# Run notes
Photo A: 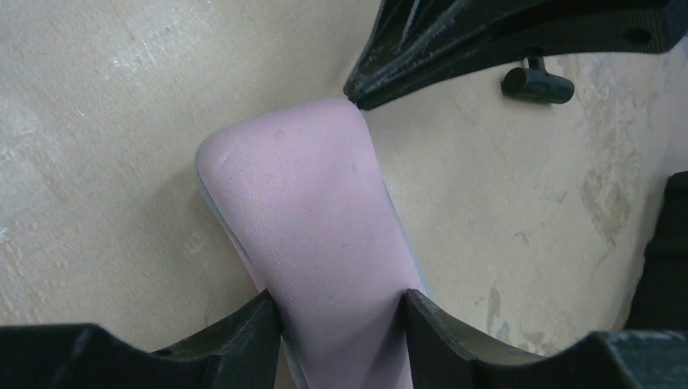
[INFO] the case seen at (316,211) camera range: 12.5 cm
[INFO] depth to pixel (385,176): 22.1 cm
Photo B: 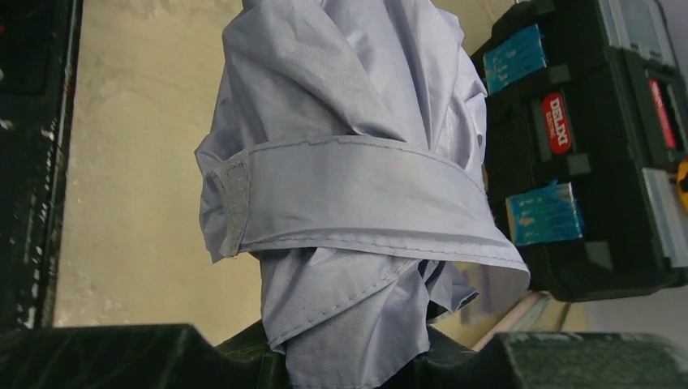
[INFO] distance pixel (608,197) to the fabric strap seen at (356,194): 40.3 cm
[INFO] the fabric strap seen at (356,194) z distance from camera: 8.9 cm
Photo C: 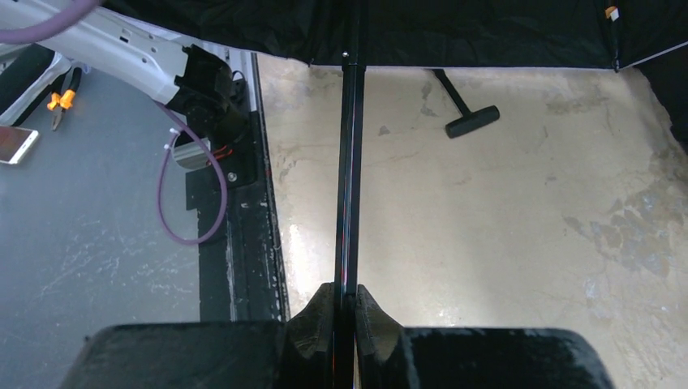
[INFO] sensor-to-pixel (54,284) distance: 53.0 cm
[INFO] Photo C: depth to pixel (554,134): 47.1 cm
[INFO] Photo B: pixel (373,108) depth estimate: 9.5 cm
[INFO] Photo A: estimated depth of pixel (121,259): 14.8 cm
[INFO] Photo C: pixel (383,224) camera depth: 47.4 cm
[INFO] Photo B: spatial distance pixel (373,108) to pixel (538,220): 40.6 cm
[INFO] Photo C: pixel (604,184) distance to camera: 43.6 cm
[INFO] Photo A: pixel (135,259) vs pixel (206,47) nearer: pixel (135,259)
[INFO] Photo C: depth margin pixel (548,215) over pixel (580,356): 40.4 cm
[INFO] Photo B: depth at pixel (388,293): 8.3 cm
